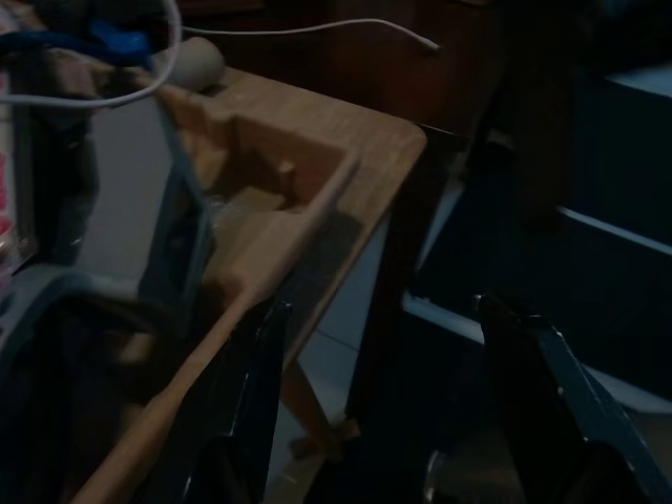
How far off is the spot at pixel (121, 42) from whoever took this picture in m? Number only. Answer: 0.268
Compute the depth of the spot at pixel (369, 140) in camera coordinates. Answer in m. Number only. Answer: 0.321
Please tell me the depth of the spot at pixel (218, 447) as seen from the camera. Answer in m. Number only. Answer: 0.064
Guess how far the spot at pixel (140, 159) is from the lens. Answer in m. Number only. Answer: 0.154
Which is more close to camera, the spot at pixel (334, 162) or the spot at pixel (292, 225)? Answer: spot at pixel (292, 225)
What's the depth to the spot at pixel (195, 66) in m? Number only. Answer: 0.332
